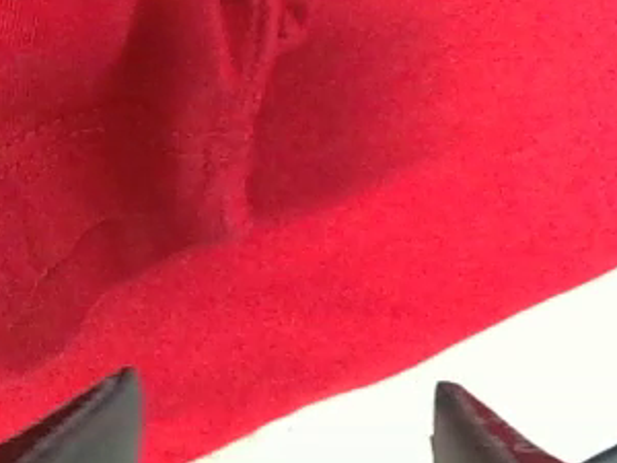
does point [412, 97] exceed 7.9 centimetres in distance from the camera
yep

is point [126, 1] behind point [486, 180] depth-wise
nope

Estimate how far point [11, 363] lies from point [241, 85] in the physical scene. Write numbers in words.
eight centimetres

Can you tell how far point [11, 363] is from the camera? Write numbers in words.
eighteen centimetres

